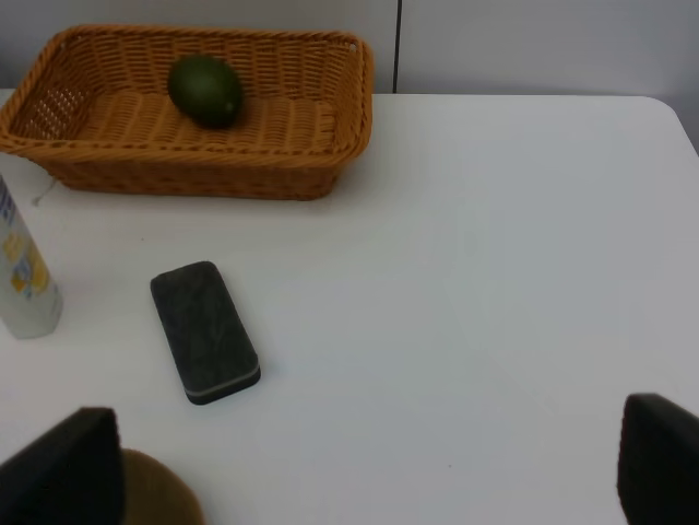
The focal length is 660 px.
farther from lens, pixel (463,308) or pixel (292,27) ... Pixel (292,27).
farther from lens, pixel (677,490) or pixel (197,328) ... Pixel (197,328).
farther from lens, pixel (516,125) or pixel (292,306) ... Pixel (516,125).
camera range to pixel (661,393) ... 43.7 cm.
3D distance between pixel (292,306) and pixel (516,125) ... 31.4 cm.
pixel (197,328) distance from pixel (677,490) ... 38.1 cm.
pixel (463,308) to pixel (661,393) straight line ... 14.0 cm.
